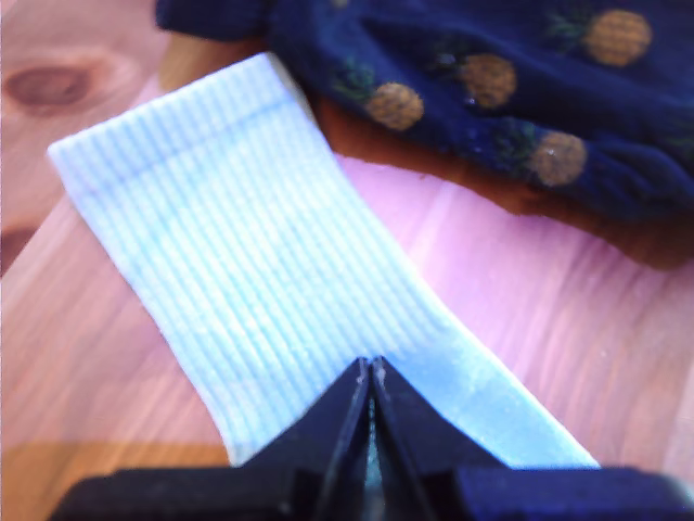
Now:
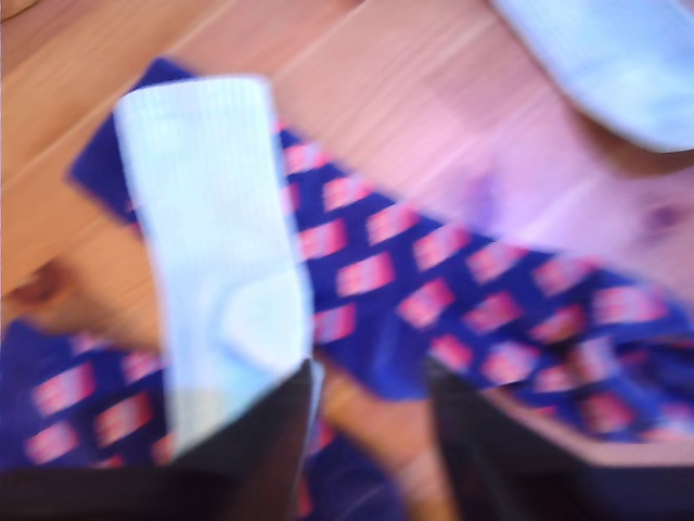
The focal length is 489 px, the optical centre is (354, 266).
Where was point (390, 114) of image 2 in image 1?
out of view
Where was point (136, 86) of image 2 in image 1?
out of view
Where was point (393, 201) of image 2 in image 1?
out of view
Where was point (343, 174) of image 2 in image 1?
out of view
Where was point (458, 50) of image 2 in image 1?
out of view
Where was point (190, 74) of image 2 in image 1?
out of view
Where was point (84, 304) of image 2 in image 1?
out of view
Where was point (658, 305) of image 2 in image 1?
out of view
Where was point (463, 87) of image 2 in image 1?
out of view
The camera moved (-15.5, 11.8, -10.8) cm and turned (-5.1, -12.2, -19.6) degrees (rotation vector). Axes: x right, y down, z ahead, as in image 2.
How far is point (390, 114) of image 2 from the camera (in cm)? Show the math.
Match in image 1: out of view, so can't triangulate
Estimated depth ≈ 24.7 cm
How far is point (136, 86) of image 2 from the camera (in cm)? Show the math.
Match in image 1: out of view, so can't triangulate
Estimated depth ≈ 24.2 cm
